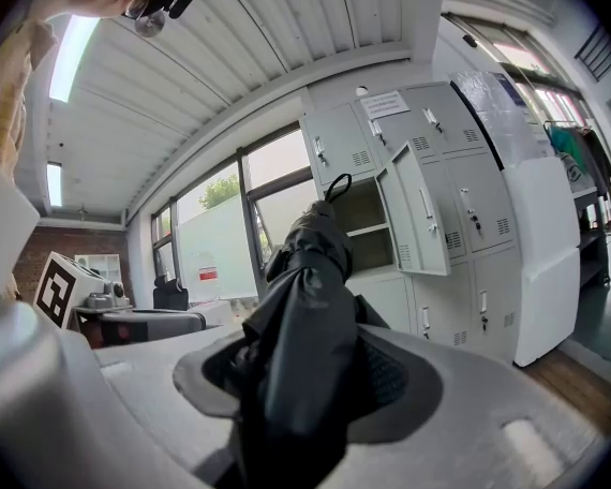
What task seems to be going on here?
The gripper seems to be putting a black umbrella into a locker or taking it out of one.

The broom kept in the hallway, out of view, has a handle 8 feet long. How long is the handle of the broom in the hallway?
The broom's handle is 8 feet long.

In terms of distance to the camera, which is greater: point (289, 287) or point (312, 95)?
point (312, 95)

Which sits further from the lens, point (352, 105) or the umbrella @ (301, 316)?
point (352, 105)

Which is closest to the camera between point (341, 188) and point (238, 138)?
point (341, 188)

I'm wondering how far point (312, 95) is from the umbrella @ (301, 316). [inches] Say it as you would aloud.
seventy-three inches

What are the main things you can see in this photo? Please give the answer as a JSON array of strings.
["black umbrella", "grey lockers", "windows", "ceiling lights", "brick wall", "black-and-white marker", "white paper sign"]

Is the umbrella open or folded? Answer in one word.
Folded

